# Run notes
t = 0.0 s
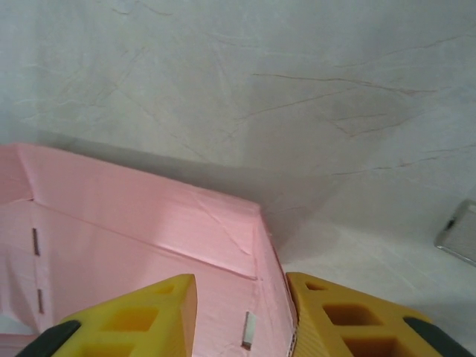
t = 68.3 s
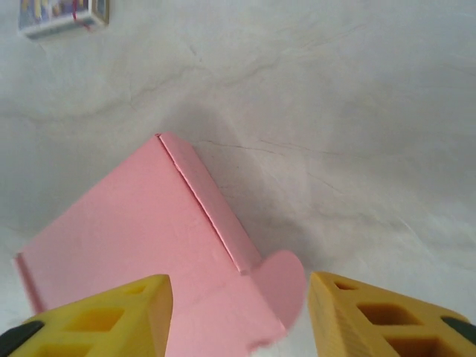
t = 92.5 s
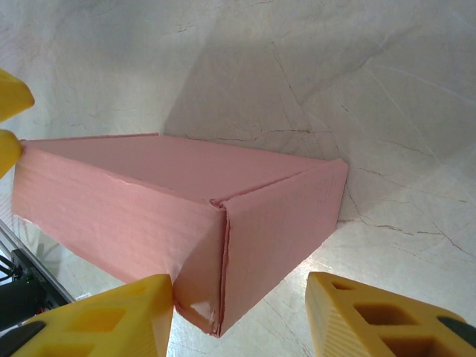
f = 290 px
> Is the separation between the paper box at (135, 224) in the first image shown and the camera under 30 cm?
Yes
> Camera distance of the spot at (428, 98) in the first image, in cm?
Around 9.2 cm.
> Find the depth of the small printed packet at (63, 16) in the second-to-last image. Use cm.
25.3 cm, roughly.
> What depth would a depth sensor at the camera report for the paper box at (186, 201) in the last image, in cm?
Estimated at 8.4 cm.
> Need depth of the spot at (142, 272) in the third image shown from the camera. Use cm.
About 10.2 cm.
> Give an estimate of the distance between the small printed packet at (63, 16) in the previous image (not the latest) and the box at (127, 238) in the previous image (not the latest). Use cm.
It's about 20.9 cm.
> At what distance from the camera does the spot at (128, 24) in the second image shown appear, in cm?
Roughly 25.4 cm.
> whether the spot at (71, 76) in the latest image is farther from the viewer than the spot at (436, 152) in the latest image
Yes
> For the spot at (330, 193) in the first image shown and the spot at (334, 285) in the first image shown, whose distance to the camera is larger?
The spot at (330, 193) in the first image shown is further.
